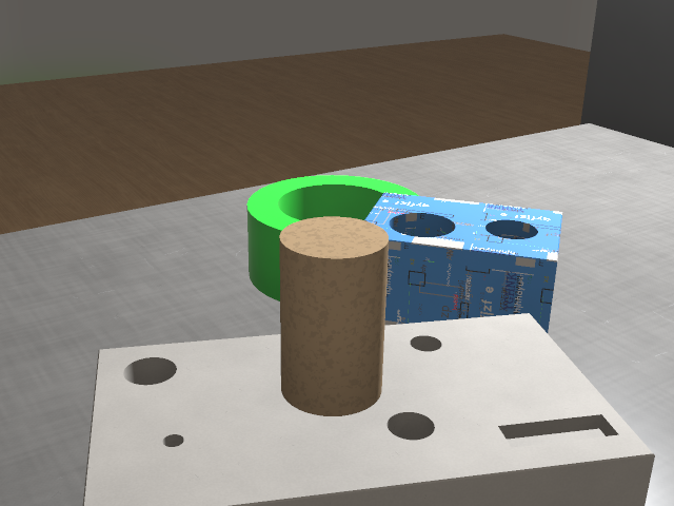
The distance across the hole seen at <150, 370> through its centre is 2 centimeters.
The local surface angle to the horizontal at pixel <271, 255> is 90 deg.
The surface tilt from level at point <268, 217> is 1 deg.
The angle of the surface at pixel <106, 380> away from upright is 90 deg.
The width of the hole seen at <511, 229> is 3 centimeters.
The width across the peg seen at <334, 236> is 4 centimeters.
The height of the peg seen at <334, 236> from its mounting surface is 6 centimeters.
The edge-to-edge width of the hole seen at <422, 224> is 3 centimeters.
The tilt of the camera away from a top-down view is 66 deg.
